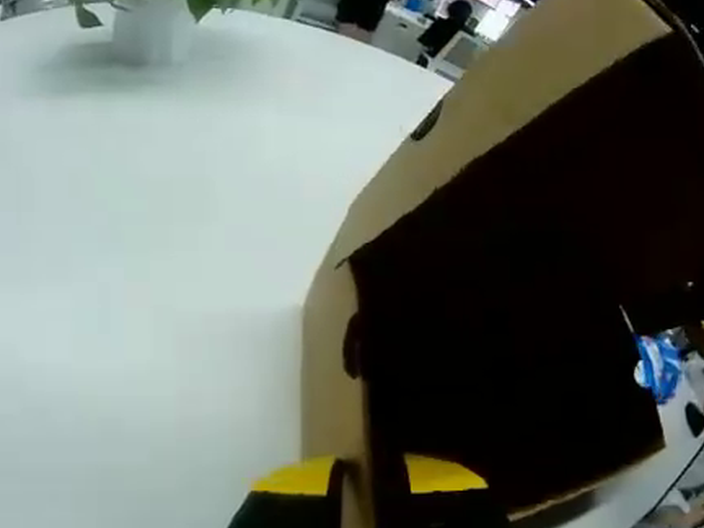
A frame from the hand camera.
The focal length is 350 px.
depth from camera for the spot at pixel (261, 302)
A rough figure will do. around 23 cm
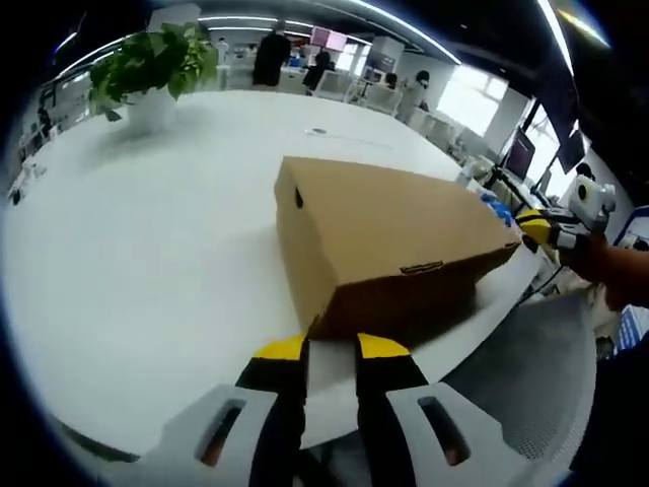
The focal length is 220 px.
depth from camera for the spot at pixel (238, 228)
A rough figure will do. around 24 cm
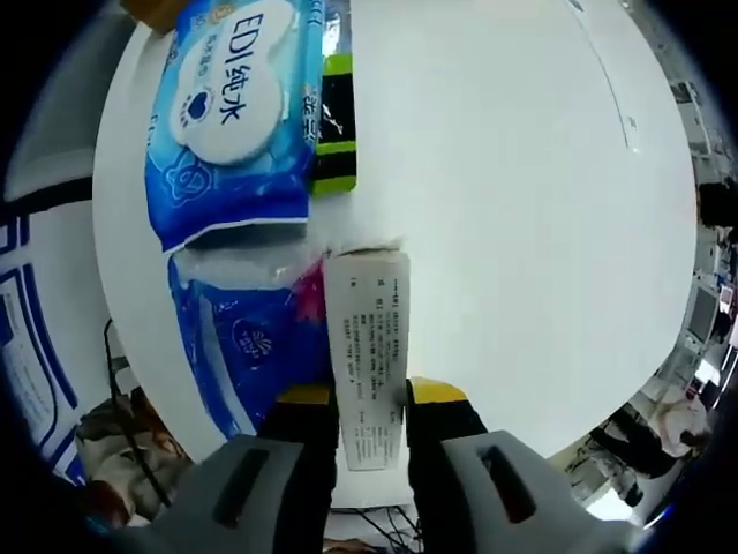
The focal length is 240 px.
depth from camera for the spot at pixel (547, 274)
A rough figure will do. around 15 cm
